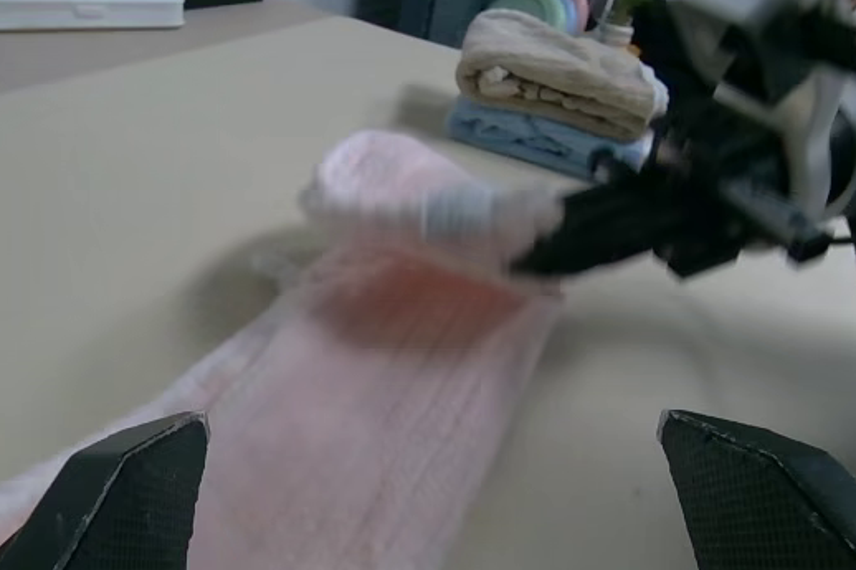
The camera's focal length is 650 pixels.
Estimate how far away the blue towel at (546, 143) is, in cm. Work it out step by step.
Actual size ≈ 3.5 cm
Opposite edges: (542, 166), (551, 120)
Size in the image = sqrt((551 - 542)^2 + (166 - 120)^2) = 47 px
Depth = focal length * actual size / size in the image = 650 * 3.5 / 47 = 48.4 cm
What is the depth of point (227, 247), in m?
0.333
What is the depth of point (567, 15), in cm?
113.4
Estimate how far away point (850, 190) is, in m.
0.270
